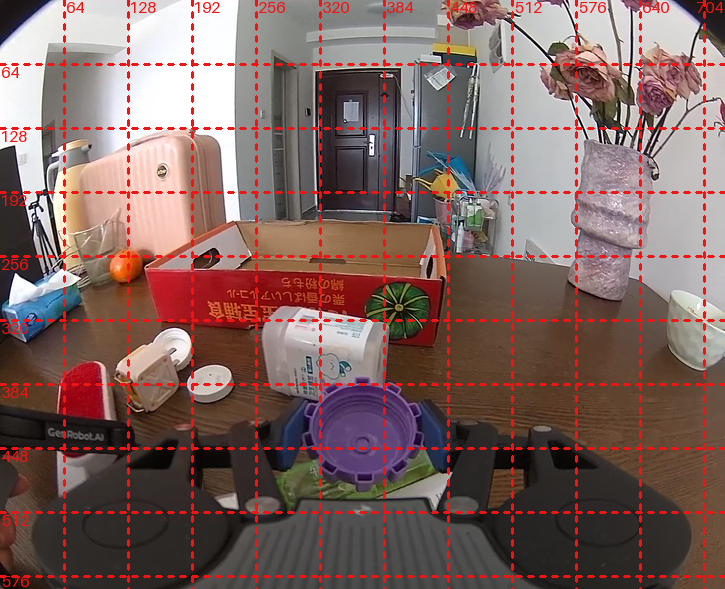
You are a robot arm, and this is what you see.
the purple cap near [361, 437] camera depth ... 0.4 feet
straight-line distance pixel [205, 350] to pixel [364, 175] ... 15.0 feet
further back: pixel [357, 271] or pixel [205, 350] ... pixel [357, 271]
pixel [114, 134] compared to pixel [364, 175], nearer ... pixel [114, 134]
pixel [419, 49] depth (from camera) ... 10.7 feet
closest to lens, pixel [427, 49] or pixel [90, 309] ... pixel [90, 309]
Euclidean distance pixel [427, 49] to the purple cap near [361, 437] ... 16.0 feet
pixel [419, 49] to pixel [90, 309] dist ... 15.6 feet
